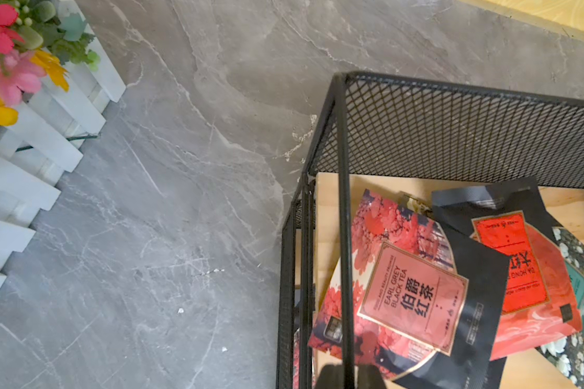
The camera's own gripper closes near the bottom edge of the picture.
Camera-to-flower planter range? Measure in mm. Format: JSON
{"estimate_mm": 250}
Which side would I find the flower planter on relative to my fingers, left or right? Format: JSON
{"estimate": "left"}
